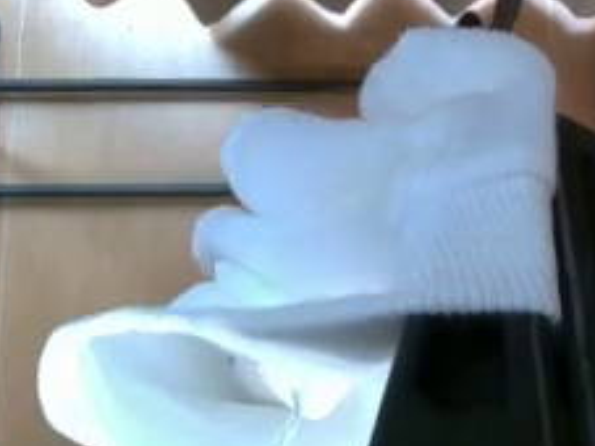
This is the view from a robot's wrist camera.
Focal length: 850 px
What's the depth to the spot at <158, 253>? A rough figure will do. 131cm
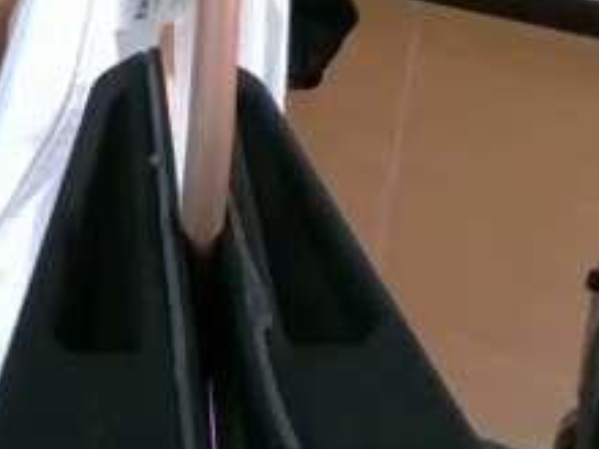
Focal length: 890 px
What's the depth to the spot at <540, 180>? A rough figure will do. 159cm
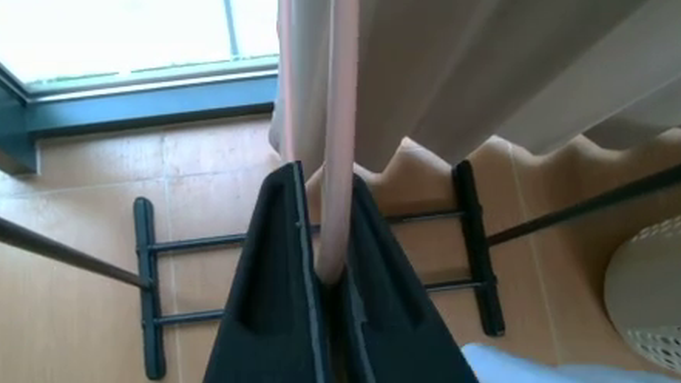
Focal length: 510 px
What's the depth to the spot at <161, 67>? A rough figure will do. 114cm
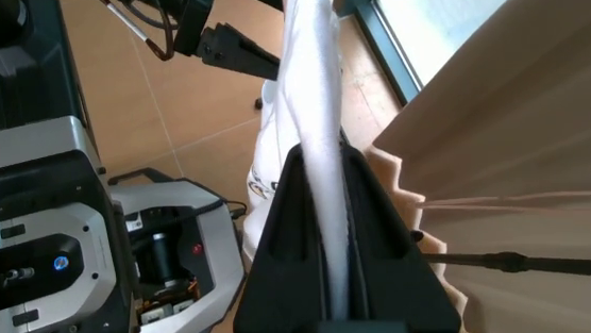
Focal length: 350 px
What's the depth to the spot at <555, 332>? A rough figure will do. 81cm
